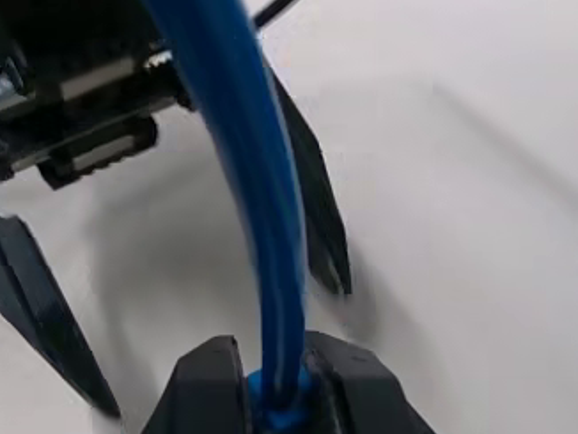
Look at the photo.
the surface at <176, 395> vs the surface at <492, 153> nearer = the surface at <176, 395>
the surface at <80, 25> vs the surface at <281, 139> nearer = the surface at <281, 139>
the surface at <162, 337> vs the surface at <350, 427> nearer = the surface at <350, 427>
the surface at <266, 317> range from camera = 3.0 inches
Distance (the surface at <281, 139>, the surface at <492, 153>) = 8.6 inches
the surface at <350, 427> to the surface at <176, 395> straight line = 0.8 inches
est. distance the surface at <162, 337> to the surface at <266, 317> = 5.8 inches
